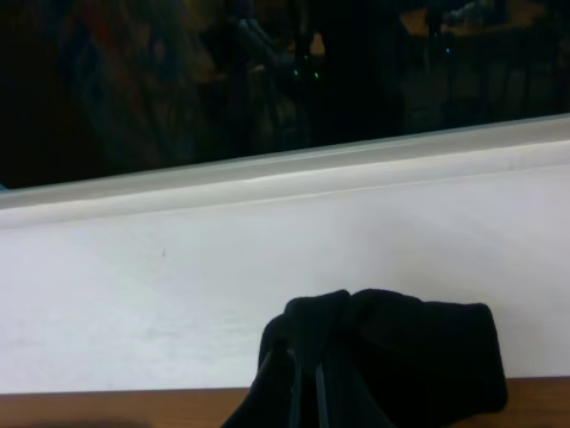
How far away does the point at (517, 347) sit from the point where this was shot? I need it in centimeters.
49.7
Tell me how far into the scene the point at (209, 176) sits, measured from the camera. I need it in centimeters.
42.5
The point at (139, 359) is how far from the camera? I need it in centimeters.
61.2
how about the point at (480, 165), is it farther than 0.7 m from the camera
no
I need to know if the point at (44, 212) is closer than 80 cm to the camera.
yes
